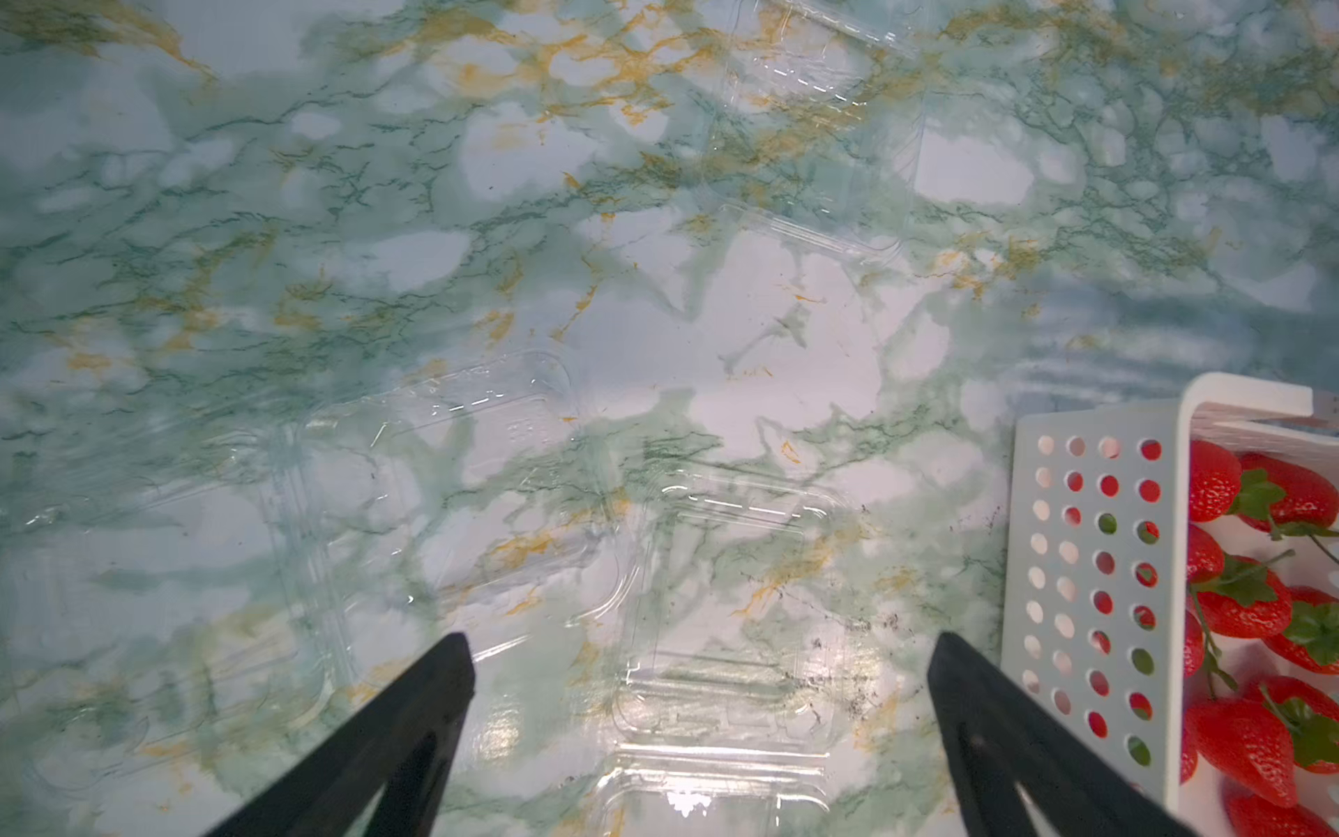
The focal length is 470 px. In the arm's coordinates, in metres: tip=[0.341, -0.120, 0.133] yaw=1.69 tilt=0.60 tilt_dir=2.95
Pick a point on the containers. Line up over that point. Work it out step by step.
Containers: at (724, 579)
Going straight down, the gripper lands at: (637, 540)
Error right in the image ≈ 0.040 m
Error up in the image ≈ -0.019 m
Image right, in the arm's axes = (cos(yaw), sin(yaw)) = (cos(1.69), sin(1.69)) = (-0.119, 0.993)
Image up, in the arm's axes = (-sin(yaw), cos(yaw)) = (-0.993, -0.119)
Move = error right · image right + error up · image up = 0.040 · (-0.119, 0.993) + (-0.019) · (-0.993, -0.119) = (0.014, 0.042) m
New position = tip + move = (0.341, -0.120) + (0.014, 0.042) = (0.355, -0.078) m
Distance to move = √(0.014² + 0.042²) = 0.044 m
Lined up before the move (within 0.02 m)? 0.044 ≥ 0.02, so no
